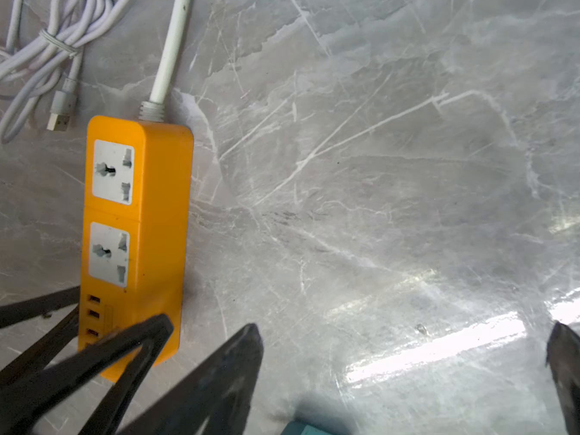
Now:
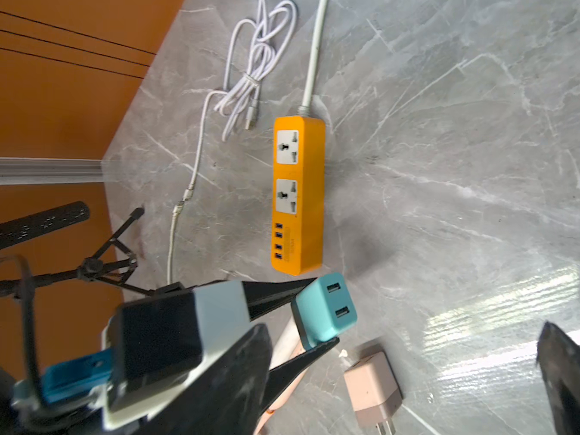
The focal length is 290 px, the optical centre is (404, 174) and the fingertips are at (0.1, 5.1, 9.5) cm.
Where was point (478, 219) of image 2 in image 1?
[446, 332]
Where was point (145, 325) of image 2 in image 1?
out of view
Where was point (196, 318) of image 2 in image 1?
out of view
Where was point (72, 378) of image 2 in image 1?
out of view
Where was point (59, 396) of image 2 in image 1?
out of view
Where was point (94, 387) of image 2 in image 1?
out of view
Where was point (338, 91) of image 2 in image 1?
[229, 96]
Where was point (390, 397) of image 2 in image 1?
out of view
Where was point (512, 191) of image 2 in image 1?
[500, 300]
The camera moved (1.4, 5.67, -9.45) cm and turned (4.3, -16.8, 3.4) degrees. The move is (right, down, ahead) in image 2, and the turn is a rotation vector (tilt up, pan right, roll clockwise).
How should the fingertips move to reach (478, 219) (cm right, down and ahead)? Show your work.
Match in image 1: (446, 332)
Lens distortion: small
Without the rotation = (446, 332) rotated by (-4.3, 16.8, -3.4) degrees = (556, 374)
Shift in y = 374 − 219 = 155 px
Pixels from centre = 374 − 174 = 200 px
Depth = (focal length × move down − pixels from centre × move ahead) ÷ shift = (290 × 5.67 − 200 × (-9.45)) ÷ 155 = (1644.3 − (-1890)) ÷ 155 = 3534.3 ÷ 155 = 22.8 cm
Right of the camera ≈ 5.8 cm
Down from the camera ≈ 3.3 cm
From the fingertips = (right, down, depth) − fingertips = (5.8, 3.3, 22.8) − (0.1, 5.1, 9.5) = (5.7, -1.8, 13.3) cm
Between the fingers? no
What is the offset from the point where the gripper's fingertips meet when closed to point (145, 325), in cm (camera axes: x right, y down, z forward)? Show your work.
Match in image 1: out of view, so can't triangulate
Estimated depth ≈ 12.4 cm
Right of the camera ≈ -11.1 cm
Down from the camera ≈ 6.1 cm
From the fingertips = (right, down, depth) − fingertips = (-11.1, 6.1, 12.4) − (0.1, 5.1, 9.5) = (-11.2, 1.0, 2.9) cm
Between the fingers? no
